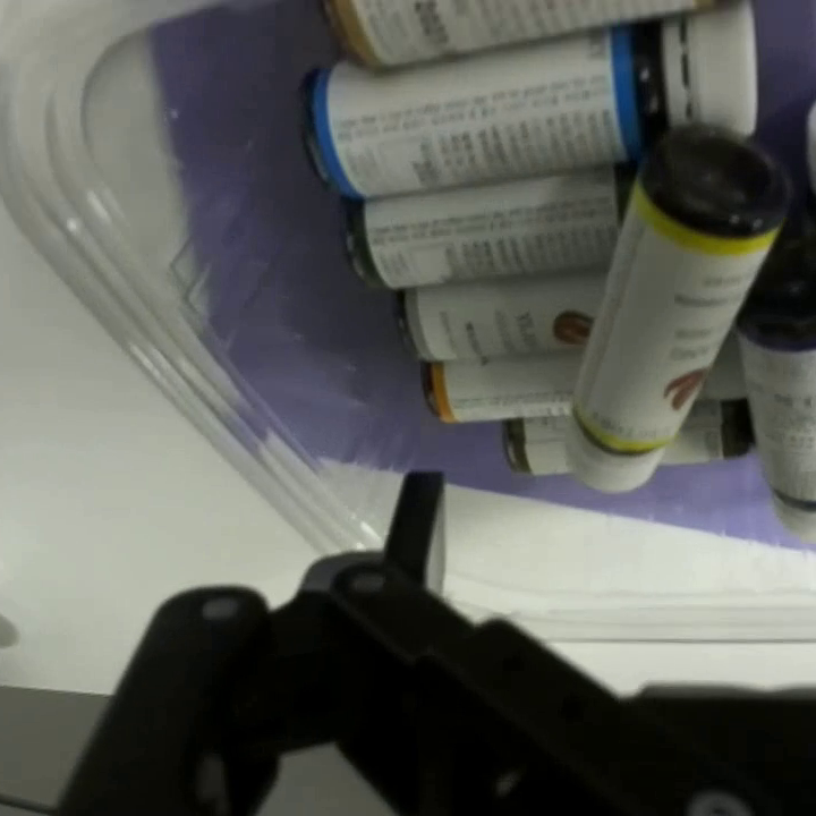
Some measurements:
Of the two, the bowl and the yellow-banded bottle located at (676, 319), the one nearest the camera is the yellow-banded bottle.
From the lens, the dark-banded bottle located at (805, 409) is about 0.16 m away.
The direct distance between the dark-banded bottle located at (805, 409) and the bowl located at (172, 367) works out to 0.18 m.
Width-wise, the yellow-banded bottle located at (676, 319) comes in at 0.02 m.
